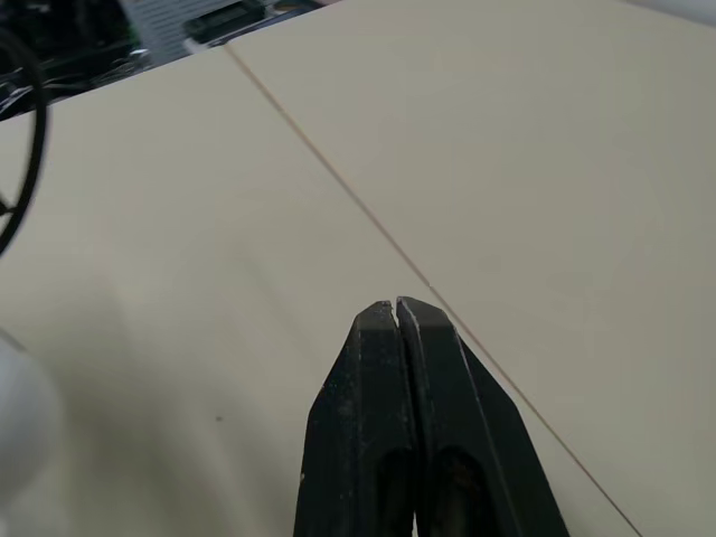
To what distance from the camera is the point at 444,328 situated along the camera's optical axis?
7.7 centimetres

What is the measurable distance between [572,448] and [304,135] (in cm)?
31.4

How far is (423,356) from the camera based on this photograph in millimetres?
69

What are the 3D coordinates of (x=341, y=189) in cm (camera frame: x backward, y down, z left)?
(-33.0, -6.1, 1.4)

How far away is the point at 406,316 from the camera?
82 millimetres

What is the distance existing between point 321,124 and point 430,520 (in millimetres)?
378

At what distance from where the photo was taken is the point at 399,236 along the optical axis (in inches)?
11.43

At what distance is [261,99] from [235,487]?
1.216ft

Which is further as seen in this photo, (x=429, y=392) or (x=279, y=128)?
(x=279, y=128)

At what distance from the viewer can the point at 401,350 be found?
73mm

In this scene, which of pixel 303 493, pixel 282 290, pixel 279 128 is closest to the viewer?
pixel 303 493

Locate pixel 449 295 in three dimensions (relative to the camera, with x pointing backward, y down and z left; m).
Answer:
(-0.254, 0.015, -0.052)

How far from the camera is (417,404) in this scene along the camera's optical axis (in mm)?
63

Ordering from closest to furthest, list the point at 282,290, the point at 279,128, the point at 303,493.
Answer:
the point at 303,493 → the point at 282,290 → the point at 279,128

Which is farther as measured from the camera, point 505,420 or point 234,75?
point 234,75

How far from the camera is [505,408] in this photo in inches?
2.58

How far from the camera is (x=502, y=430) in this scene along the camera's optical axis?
0.203ft

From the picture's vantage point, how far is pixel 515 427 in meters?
0.06

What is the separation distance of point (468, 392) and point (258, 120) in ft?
1.32

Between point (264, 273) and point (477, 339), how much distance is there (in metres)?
0.14

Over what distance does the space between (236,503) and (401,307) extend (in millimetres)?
156

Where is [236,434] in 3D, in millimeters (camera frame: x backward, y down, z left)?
(-214, 81, 61)
